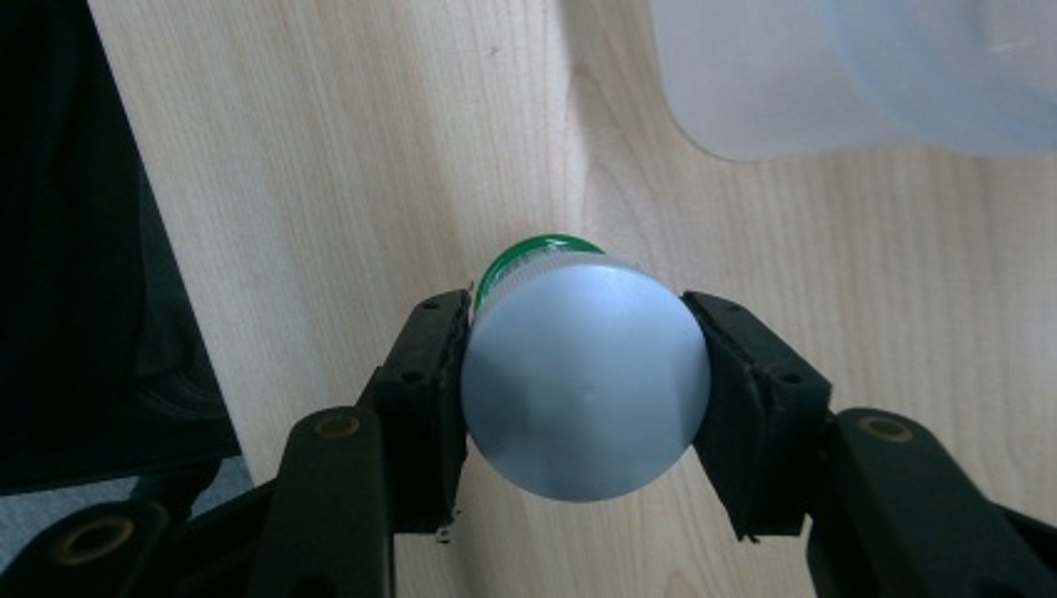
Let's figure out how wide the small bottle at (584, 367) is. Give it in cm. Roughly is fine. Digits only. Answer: 4
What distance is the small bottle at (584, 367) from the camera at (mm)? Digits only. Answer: 82
